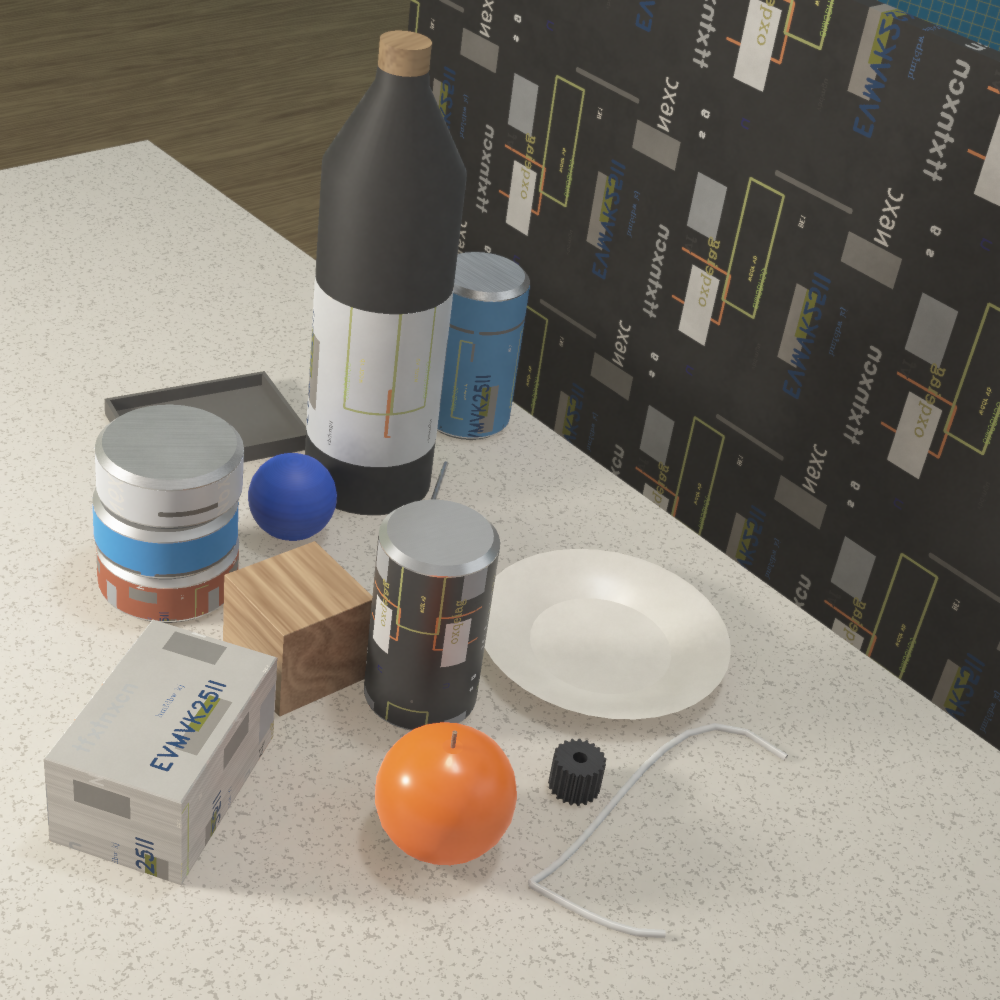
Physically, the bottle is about 12 inches in length.
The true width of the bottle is 3 inches.
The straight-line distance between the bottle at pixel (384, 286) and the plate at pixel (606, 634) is 10 inches.
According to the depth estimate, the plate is 38 inches from the camera.
